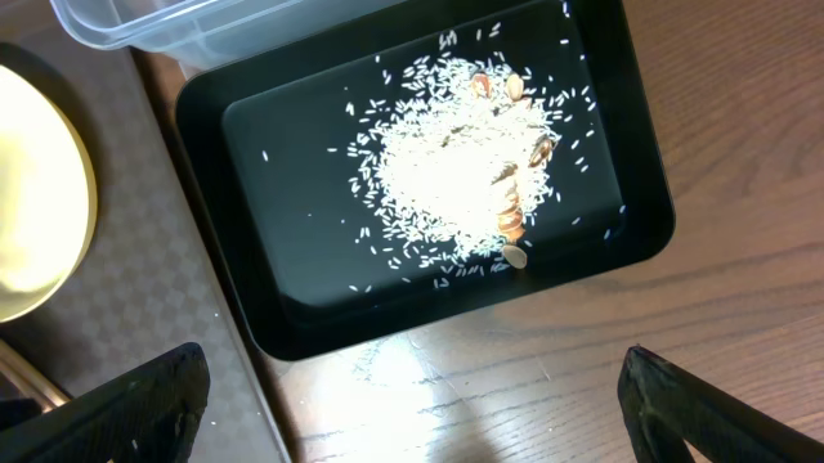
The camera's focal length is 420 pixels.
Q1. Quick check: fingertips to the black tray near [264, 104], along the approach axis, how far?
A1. 8.9 inches in the pointing direction.

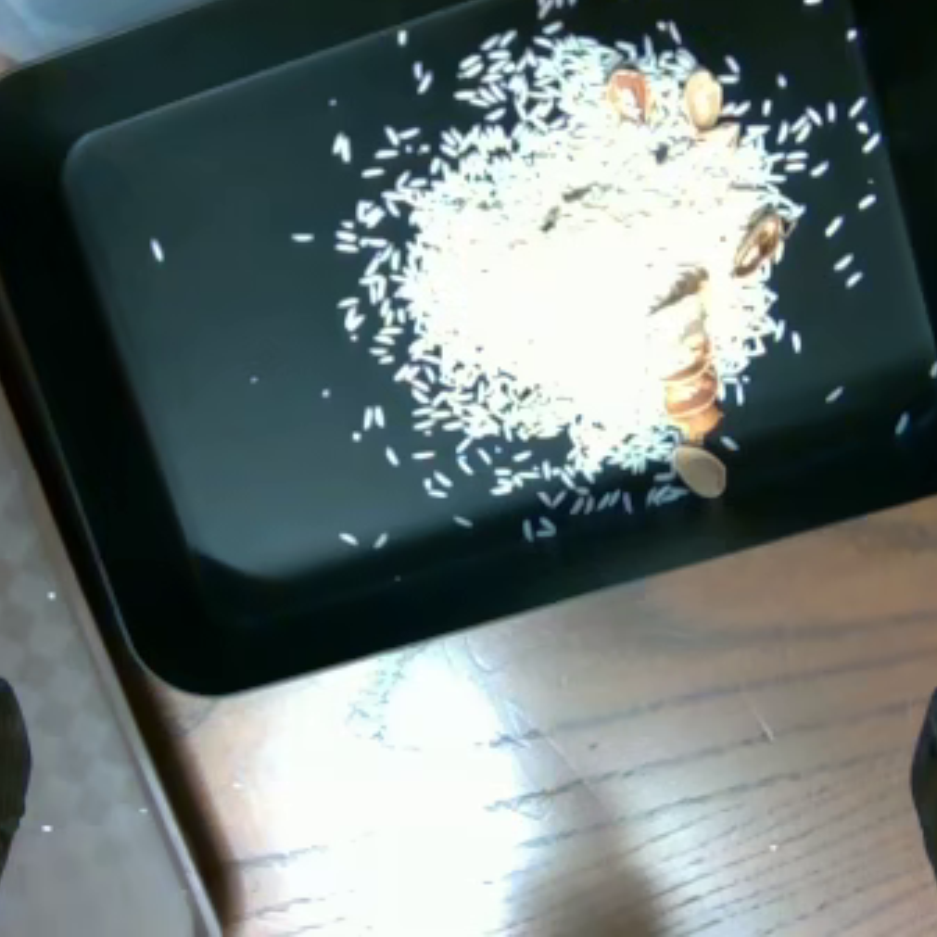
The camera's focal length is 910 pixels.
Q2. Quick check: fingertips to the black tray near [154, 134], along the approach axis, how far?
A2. 8.9 inches in the pointing direction.

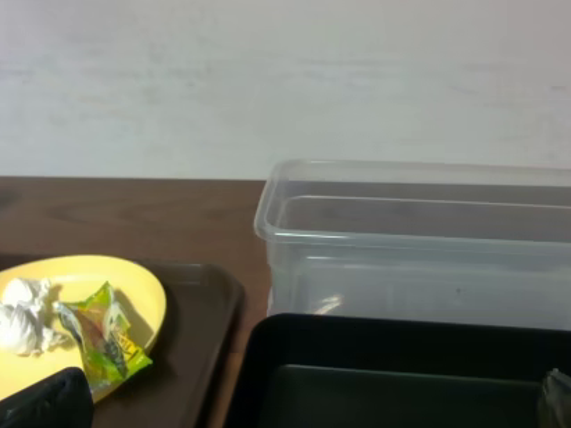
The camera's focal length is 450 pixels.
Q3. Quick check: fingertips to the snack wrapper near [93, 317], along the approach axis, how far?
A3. 8.5 inches in the pointing direction.

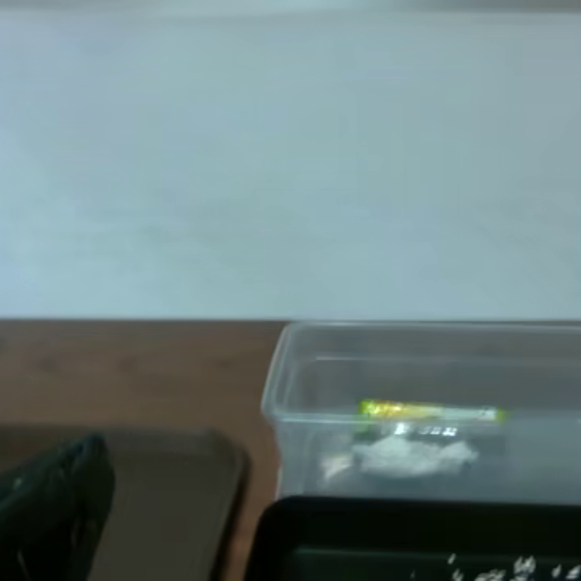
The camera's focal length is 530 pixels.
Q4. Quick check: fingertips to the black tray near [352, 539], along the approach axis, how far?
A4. 7.2 inches in the pointing direction.

